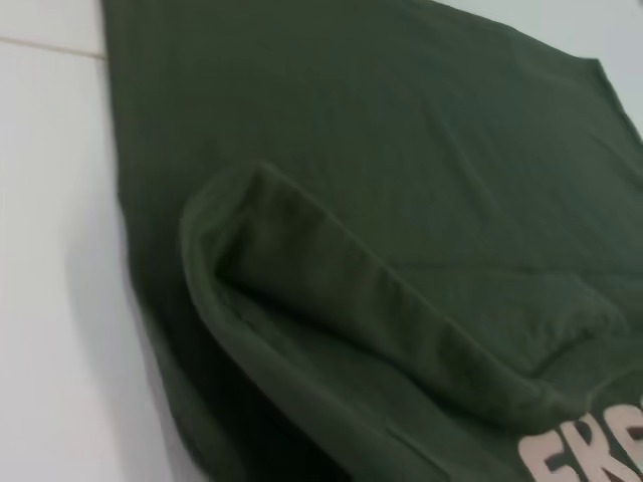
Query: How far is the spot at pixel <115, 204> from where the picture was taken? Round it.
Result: It's roughly 10 inches from the lens.
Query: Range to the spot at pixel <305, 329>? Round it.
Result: Approximately 10 inches.
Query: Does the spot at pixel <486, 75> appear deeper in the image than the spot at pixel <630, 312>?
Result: Yep
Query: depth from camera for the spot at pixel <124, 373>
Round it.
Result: The camera is 8 inches from the spot at pixel <124, 373>.
